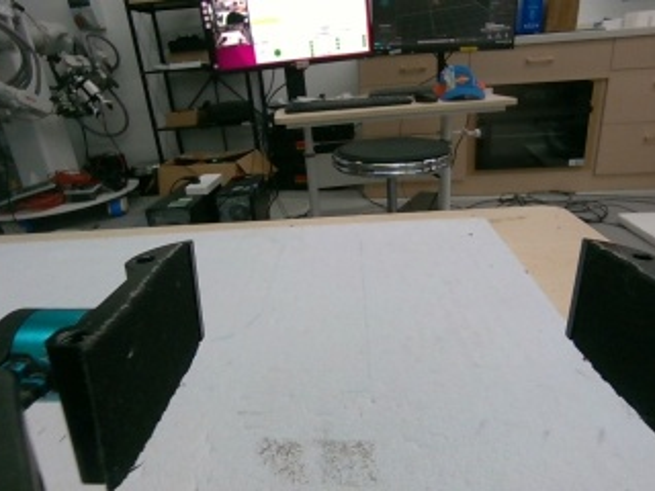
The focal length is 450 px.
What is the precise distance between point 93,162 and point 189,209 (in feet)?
6.146

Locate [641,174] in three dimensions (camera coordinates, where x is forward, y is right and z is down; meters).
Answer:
(2.516, 1.821, -0.409)

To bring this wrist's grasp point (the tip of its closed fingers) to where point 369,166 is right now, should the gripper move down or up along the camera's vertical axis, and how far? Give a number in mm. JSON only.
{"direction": "up", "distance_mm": 207}

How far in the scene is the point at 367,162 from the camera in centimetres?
113.7

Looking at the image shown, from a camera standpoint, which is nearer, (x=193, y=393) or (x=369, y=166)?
(x=193, y=393)

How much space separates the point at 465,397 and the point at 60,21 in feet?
12.686

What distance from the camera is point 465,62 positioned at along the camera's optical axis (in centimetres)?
242.1

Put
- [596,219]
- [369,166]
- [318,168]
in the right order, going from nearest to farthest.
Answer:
[369,166], [318,168], [596,219]

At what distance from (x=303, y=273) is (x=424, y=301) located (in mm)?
102

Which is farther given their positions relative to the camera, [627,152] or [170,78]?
[170,78]

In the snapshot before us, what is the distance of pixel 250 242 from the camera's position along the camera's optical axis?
16.86 inches

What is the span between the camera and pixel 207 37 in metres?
1.677

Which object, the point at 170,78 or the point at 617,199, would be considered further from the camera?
the point at 170,78

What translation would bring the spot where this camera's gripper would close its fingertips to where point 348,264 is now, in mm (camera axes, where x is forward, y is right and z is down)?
(249, 6, 9)

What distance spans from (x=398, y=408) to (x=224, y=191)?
173.2 centimetres

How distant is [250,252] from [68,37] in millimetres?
3463

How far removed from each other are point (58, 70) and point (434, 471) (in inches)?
134.16

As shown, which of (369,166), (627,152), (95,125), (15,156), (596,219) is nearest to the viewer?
(369,166)

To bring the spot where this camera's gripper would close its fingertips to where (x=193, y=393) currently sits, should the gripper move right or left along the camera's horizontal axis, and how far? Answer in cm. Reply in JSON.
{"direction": "left", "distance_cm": 8.1}

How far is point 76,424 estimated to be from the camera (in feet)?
0.205

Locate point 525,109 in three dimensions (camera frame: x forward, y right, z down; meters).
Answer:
(2.536, 1.143, -0.787)

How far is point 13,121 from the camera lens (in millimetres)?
2655

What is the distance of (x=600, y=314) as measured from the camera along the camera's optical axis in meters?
0.088

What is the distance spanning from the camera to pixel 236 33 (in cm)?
167.3

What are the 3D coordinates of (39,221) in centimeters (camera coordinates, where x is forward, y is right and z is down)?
(269.2, -172.3, -14.1)

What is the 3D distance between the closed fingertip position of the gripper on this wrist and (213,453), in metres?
0.134

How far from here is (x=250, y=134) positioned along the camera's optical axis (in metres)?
3.287
